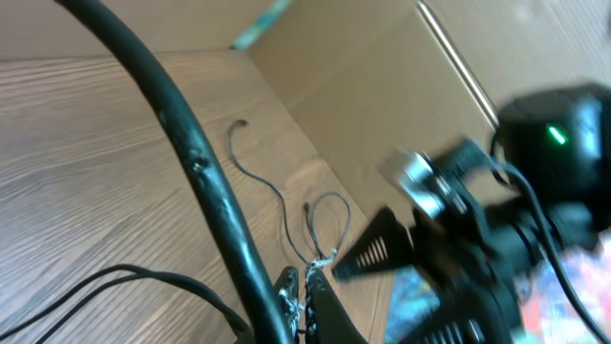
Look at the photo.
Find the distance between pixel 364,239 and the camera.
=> approx. 28.2cm
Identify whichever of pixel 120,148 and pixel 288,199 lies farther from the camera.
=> pixel 288,199
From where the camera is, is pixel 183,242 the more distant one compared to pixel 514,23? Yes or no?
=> no
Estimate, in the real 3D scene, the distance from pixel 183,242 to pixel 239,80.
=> approx. 49.0cm
